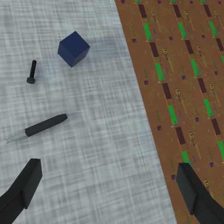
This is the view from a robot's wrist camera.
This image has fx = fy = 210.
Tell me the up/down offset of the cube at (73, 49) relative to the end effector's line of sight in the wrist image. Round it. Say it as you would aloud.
Seven centimetres up
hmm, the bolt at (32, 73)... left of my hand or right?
Left
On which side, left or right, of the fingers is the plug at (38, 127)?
Left
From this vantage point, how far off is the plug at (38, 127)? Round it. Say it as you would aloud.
Nineteen centimetres
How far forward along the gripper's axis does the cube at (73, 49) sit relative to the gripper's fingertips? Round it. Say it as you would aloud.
Nine centimetres
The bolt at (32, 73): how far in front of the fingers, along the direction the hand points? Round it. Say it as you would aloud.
Eight centimetres
